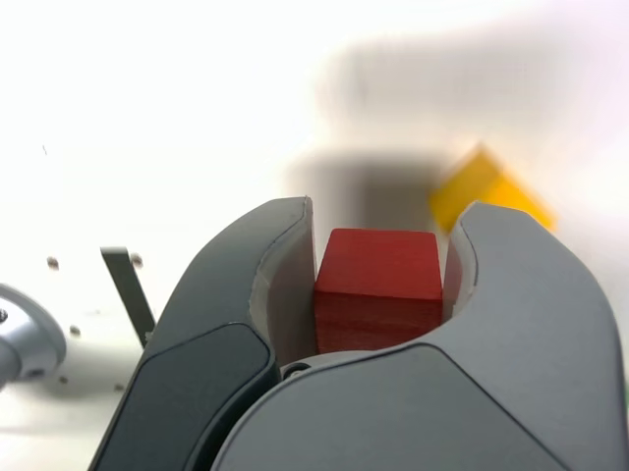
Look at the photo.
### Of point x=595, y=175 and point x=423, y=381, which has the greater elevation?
point x=423, y=381

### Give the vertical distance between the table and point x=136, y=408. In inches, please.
6.7

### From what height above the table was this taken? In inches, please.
8.2

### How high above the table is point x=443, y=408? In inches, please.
6.8

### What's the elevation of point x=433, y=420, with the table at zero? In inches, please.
6.9

